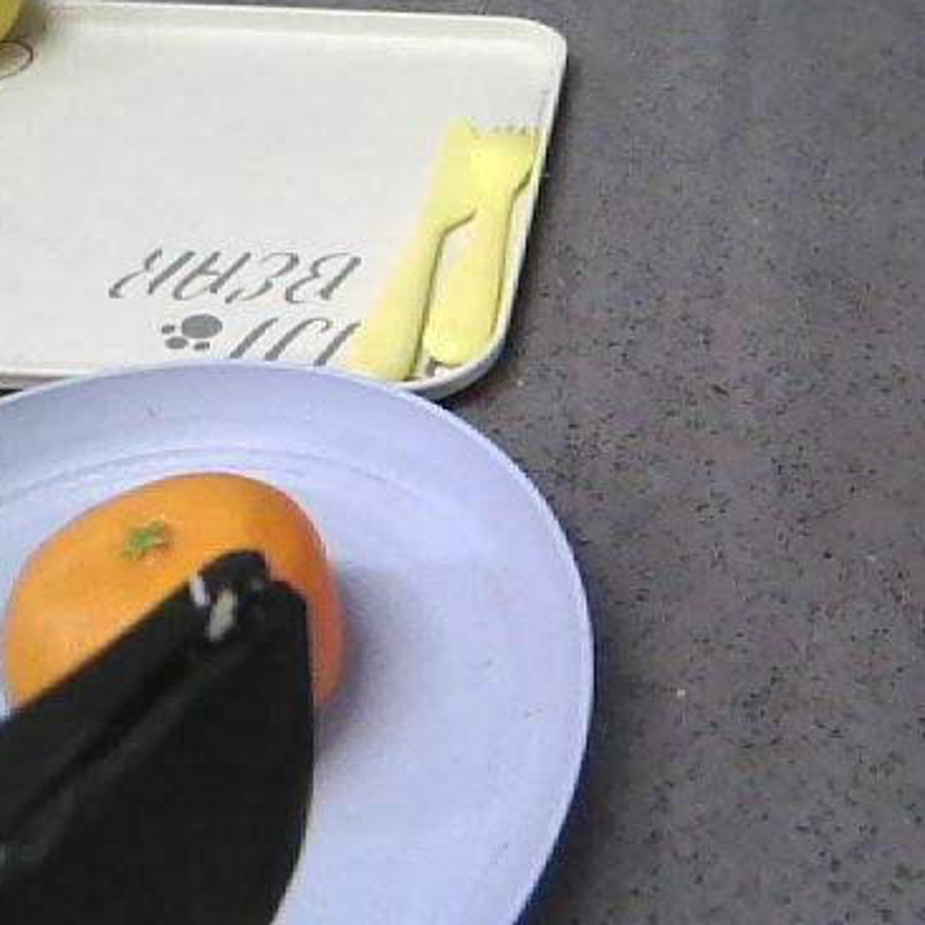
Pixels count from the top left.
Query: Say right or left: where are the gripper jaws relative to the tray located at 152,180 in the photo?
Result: right
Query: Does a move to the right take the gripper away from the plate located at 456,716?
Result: yep
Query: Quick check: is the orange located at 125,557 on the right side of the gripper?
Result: nope
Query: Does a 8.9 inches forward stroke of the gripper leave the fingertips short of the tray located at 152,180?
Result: yep
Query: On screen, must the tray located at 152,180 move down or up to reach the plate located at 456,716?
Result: down
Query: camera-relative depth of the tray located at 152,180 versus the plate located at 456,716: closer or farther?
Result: farther
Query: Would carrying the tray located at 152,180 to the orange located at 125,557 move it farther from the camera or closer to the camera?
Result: closer
